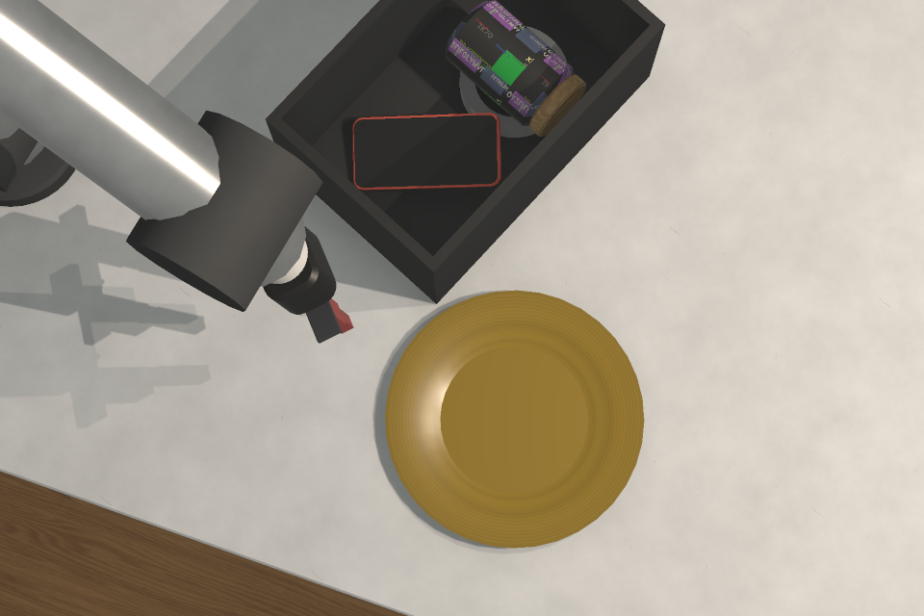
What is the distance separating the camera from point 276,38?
80.84 inches

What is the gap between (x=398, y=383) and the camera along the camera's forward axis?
6.509 ft

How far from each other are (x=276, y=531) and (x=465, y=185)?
366mm

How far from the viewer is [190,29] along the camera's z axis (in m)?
2.055

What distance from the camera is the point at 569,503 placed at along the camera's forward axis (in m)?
1.969

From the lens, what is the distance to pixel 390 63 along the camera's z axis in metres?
2.043

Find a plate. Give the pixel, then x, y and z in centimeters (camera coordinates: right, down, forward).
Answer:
[514,419], at (4.9, 10.3, 198.9)

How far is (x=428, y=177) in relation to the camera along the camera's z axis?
200.3cm

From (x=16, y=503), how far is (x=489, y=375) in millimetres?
922

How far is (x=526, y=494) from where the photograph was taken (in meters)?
1.977

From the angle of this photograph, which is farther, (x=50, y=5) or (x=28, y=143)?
(x=50, y=5)

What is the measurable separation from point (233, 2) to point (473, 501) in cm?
53.3

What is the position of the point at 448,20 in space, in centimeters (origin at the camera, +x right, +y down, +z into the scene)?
(-1.3, -27.6, 205.3)

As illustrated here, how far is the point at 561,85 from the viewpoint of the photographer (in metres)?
1.946

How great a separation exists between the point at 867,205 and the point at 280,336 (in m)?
0.568

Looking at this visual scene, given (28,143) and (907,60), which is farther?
(907,60)

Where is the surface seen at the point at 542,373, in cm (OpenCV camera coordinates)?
(7.5, 6.2, 199.6)
